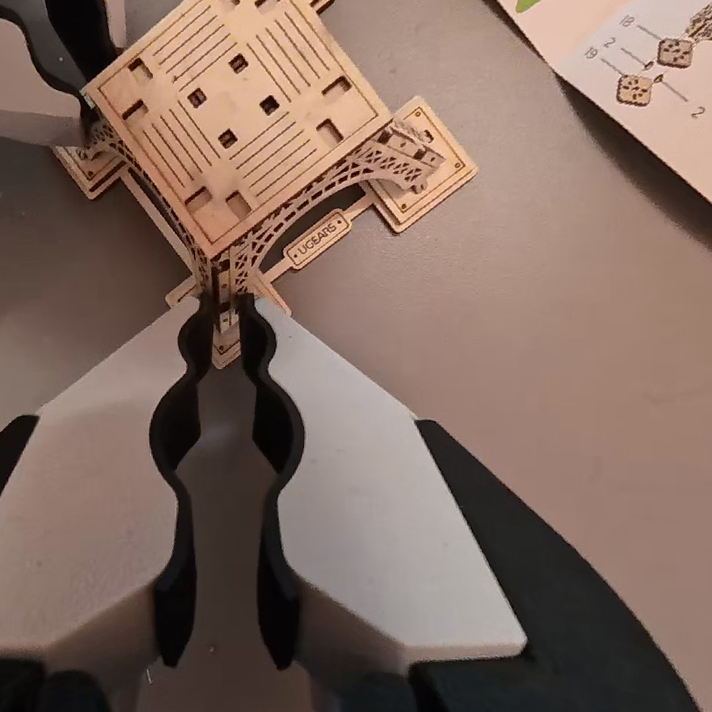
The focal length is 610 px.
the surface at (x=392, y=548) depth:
77 mm
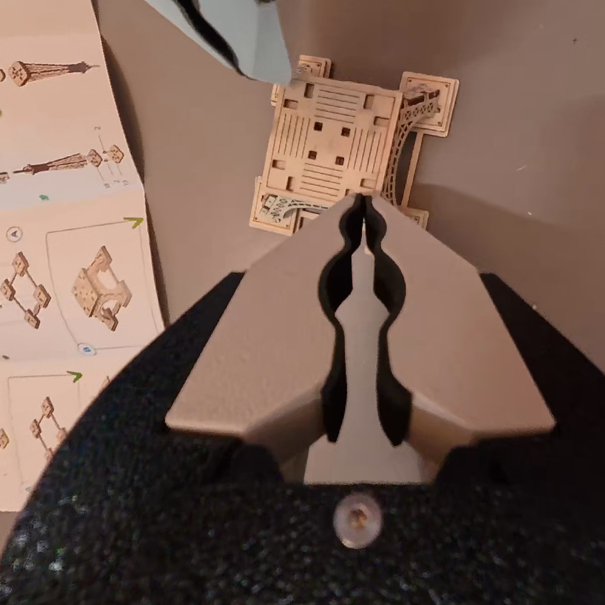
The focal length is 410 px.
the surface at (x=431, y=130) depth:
166 mm
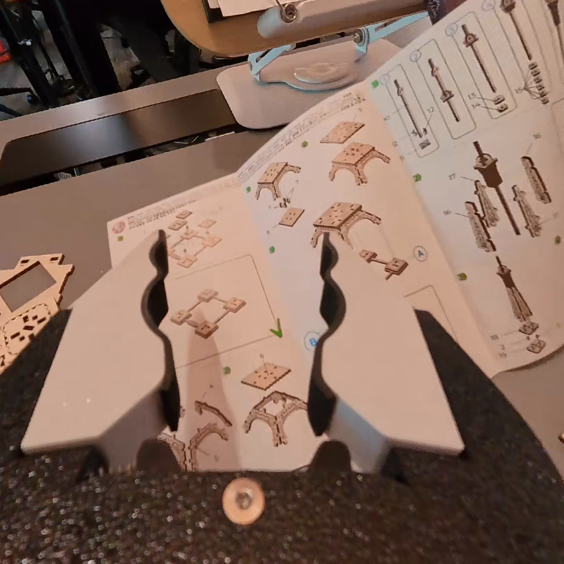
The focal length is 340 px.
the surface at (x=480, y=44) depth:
161 mm
